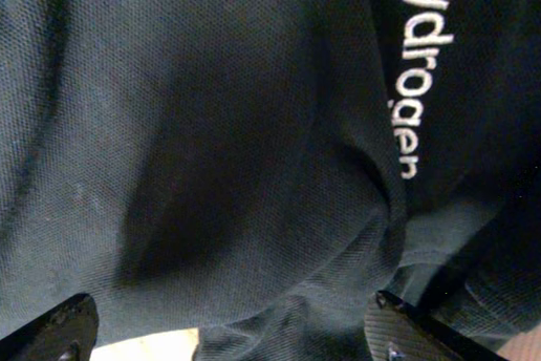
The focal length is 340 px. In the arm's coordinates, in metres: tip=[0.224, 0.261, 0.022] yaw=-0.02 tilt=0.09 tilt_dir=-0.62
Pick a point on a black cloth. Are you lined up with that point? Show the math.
Black cloth: pixel (163, 158)
Spot straight below the gripper: (227, 286)
Gap right in the picture ≈ -0.018 m
Gap up in the picture ≈ 0.036 m
Picture right, in the arm's axes = (cos(yaw), sin(yaw)) = (cos(-0.02), sin(-0.02)) = (1.000, -0.020)
Picture up, in the arm's axes = (-sin(yaw), cos(yaw)) = (0.020, 1.000)
Move = gap right × picture right + gap up × picture up = -0.018 × (1.000, -0.020) + 0.036 × (0.020, 1.000) = (-0.017, 0.036) m
Target = tip + move = (0.224, 0.261) + (-0.017, 0.036) = (0.207, 0.297) m
Distance to move = √((-0.017)² + 0.036²) = 0.040 m
Lined up (within 0.02 m)? 0.040 ≥ 0.02, so no
